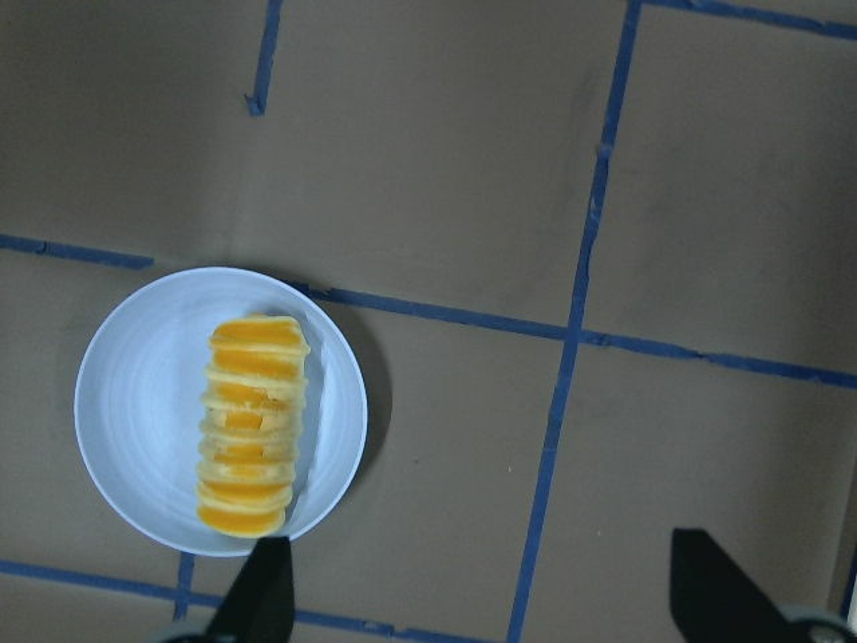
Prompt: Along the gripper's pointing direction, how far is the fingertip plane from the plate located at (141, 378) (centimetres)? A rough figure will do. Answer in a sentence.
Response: The approach-axis offset between the TCP and the plate located at (141, 378) is 28 cm.

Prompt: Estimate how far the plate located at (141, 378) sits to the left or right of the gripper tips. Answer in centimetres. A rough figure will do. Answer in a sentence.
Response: To line the gripper up with the plate located at (141, 378), it needs to move 22 cm to the left.

